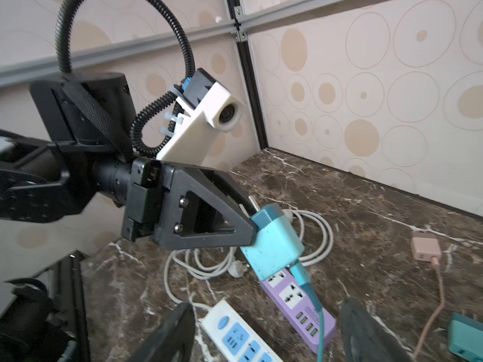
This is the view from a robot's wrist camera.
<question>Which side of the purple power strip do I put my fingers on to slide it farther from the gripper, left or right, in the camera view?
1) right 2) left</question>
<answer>2</answer>
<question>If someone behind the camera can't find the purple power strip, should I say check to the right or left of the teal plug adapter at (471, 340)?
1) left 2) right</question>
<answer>1</answer>
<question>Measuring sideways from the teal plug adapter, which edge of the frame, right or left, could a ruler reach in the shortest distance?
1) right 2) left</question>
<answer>1</answer>
